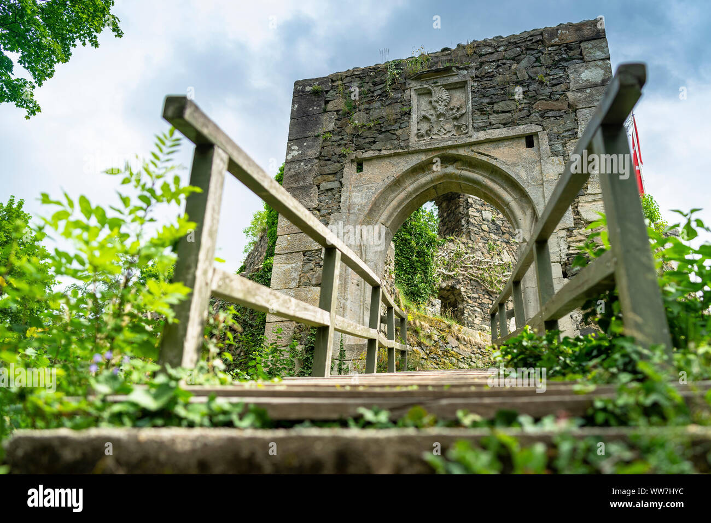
Need the closer of the wooden post @ (x=631, y=245) and the point at (x=586, y=407) to the camera.
[a] the wooden post @ (x=631, y=245)
[b] the point at (x=586, y=407)
Answer: b
Need the closer of the wooden handrail @ (x=619, y=227) and the point at (x=79, y=441) to the camera.
[a] the point at (x=79, y=441)
[b] the wooden handrail @ (x=619, y=227)
Answer: a
What's the z-distance of the point at (x=200, y=274) from the camera?
[a] 2.12 m
[b] 0.97 m
Answer: a
quick q: the point at (x=650, y=299) under 1 m from the cam?
[a] No
[b] Yes
Answer: a
The wooden post @ (x=631, y=245) to the wooden handrail @ (x=619, y=227), how far?
[a] 0.09 m
[b] 0.15 m
Answer: a
Measure the point at (x=650, y=299) to the point at (x=586, y=407), straight line.
[a] 0.15 m
[b] 0.23 m
[c] 0.37 m
[d] 0.59 m
Answer: d
How far are the point at (x=200, y=274) and the point at (x=79, y=441) from each other?
[a] 0.39 m
[b] 0.78 m
[c] 1.57 m
Answer: b
